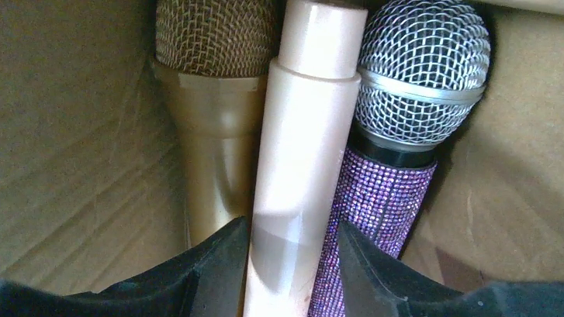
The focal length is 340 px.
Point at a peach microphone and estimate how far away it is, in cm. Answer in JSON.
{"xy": [299, 146], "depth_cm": 11.2}
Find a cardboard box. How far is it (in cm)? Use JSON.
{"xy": [55, 153], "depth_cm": 10.1}
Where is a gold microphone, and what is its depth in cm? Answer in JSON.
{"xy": [210, 130], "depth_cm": 12.5}
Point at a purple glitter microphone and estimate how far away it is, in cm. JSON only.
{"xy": [385, 192], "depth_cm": 13.2}
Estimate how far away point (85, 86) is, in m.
0.104
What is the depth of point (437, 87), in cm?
10.7
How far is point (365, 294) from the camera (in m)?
0.076
